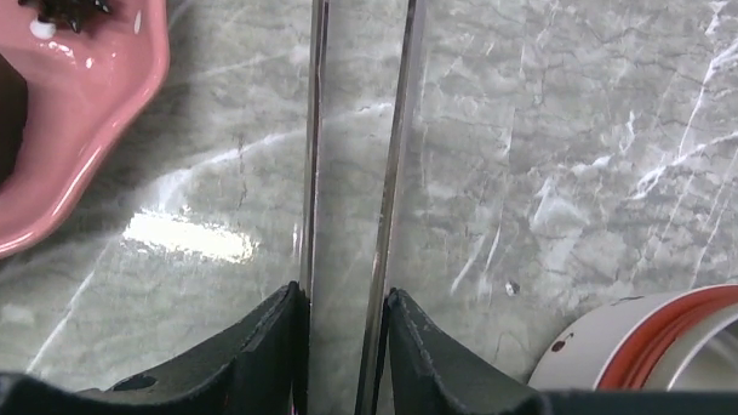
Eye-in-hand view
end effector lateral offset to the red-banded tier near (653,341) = 8.4 cm to the right
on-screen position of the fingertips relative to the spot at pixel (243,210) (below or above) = below
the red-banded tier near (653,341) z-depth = 12.5 cm
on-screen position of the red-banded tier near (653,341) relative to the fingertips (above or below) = below
